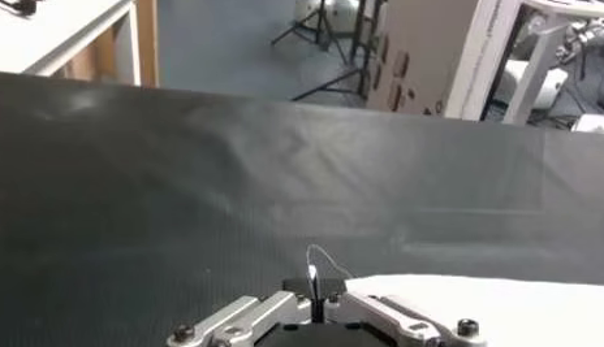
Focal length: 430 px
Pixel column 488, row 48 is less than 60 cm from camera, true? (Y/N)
N
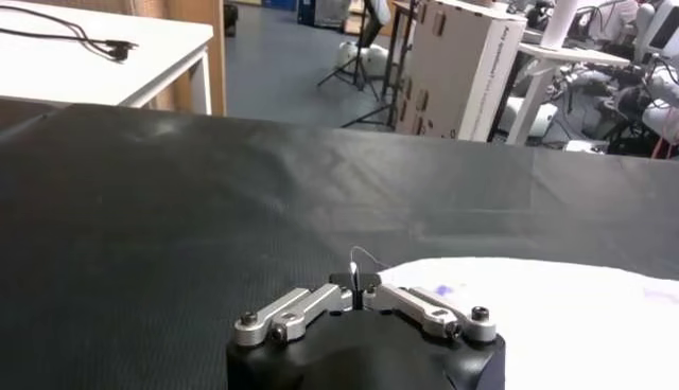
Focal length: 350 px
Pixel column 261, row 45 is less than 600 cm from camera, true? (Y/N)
Y
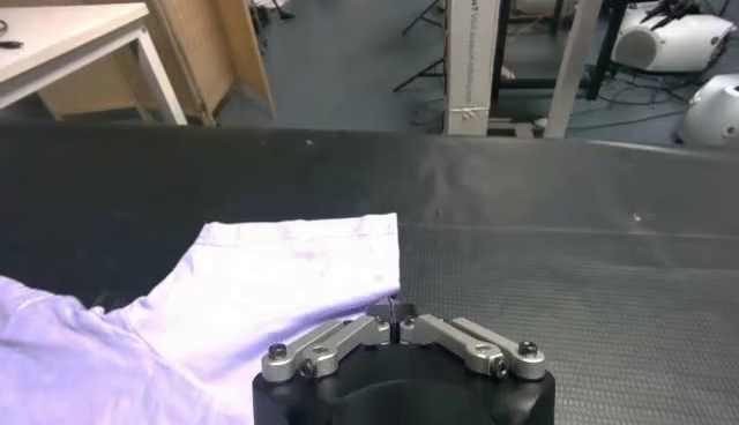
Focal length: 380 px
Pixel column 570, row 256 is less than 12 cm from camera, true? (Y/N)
N
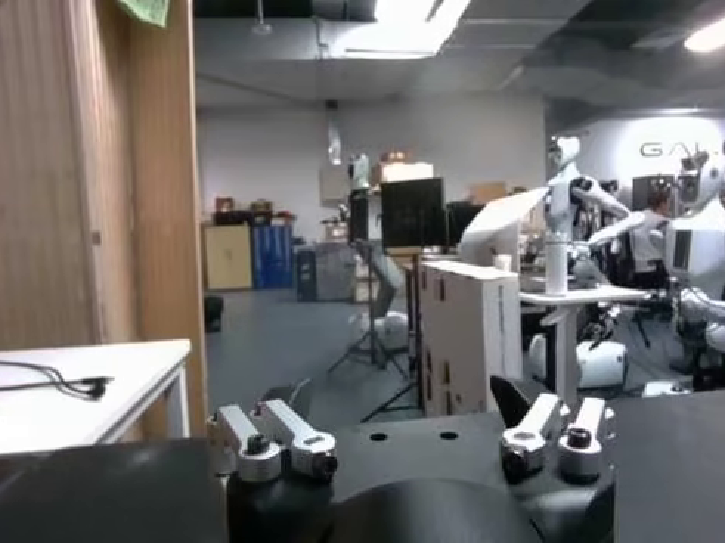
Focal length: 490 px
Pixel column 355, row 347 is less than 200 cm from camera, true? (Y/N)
N
